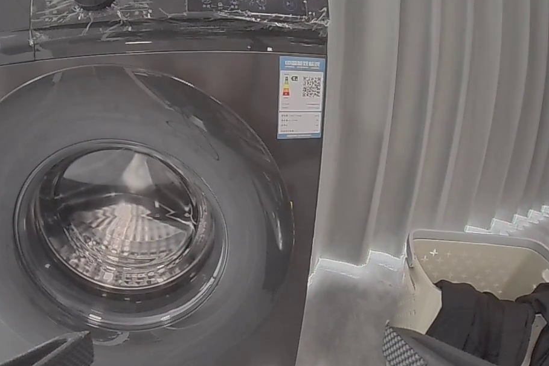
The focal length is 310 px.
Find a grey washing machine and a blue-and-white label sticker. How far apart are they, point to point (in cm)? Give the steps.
Grey washing machine: at (120, 117), depth: about 34.4 cm
Blue-and-white label sticker: at (301, 75), depth: about 39.7 cm
Difference in the image plane: about 22.9 cm
Depth difference = 39.7 - 34.4 = 5.3 cm
Total distance = sqrt(difference in the image plane^2 + depth difference^2) = sqrt(22.9^2 + 5.3^2) = 23.5 cm
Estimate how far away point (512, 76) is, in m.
1.044
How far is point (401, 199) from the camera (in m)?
1.066
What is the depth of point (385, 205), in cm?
109.2
